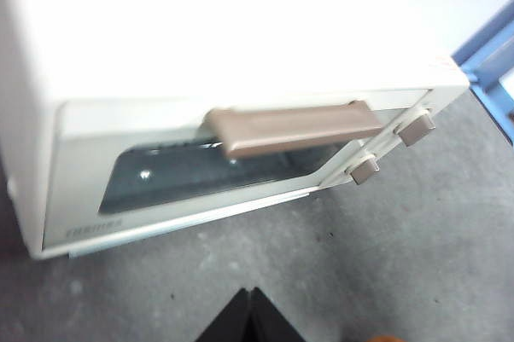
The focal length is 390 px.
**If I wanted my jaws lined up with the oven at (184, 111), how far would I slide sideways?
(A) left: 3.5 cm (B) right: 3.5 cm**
A

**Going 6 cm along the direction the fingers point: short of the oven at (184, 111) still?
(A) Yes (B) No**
A

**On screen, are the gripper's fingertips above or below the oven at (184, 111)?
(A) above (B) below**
B

